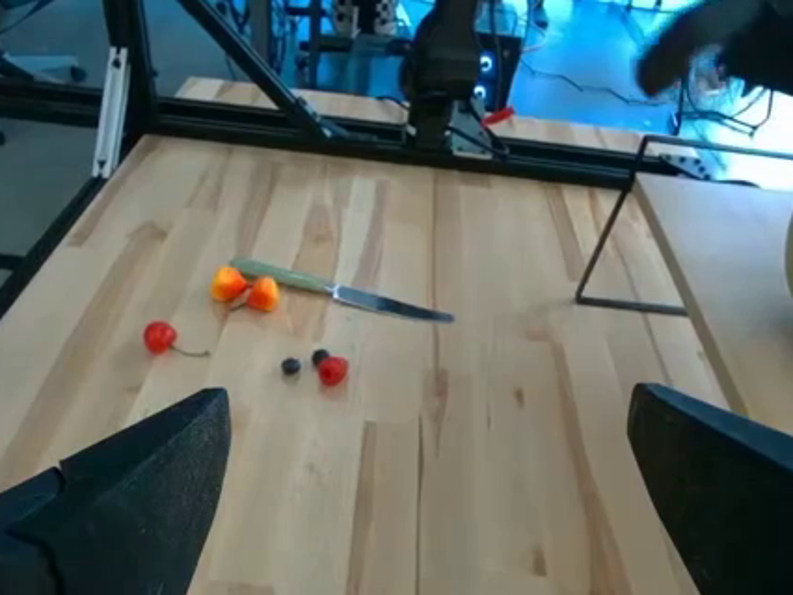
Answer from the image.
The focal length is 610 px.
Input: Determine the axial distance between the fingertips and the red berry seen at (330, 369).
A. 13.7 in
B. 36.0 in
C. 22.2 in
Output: A. 13.7 in
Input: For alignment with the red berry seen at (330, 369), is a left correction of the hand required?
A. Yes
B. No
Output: A. Yes
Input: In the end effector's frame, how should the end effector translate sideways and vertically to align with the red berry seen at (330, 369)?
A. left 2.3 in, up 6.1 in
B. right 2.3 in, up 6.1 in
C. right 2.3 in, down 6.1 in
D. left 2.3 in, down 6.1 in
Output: D. left 2.3 in, down 6.1 in
